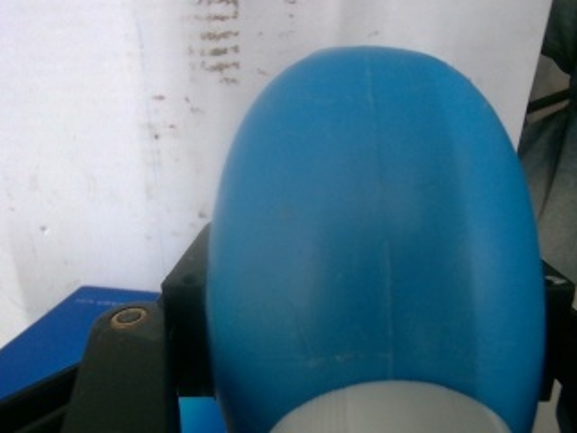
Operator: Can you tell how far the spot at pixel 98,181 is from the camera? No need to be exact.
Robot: about 35 cm
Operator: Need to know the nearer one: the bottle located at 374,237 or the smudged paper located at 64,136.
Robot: the bottle
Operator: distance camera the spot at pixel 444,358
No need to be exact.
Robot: about 6 cm
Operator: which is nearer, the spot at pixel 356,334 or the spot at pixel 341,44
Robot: the spot at pixel 356,334
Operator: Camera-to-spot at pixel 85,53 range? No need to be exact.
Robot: about 32 cm
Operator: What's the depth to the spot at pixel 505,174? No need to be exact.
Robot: about 7 cm
